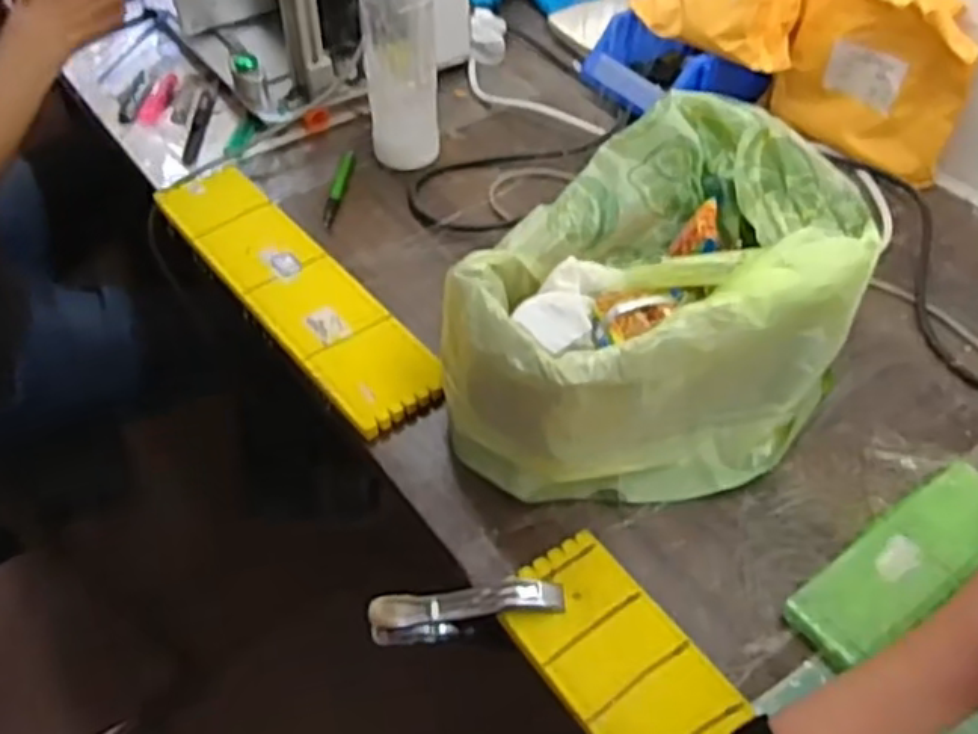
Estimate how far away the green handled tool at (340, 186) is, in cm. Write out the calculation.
Edge pixels: (351, 151), (326, 229)
Real span parallel to the image plane: about 7.6 cm
Span in pixels = sqrt((351 - 326)^2 + (229 - 151)^2) = 82 px
Focal length: about 920 px
Distance = focal length * real span / span in pixels = 920 * 7.6 / 82 = 85.3 cm
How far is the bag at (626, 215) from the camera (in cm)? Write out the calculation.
Edge pixels: (443, 296), (864, 296)
Real span parallel to the image plane: about 29.6 cm
Span in pixels = 864 - 443 = 421 px
Distance = focal length * real span / span in pixels = 920 * 29.6 / 421 = 64.7 cm
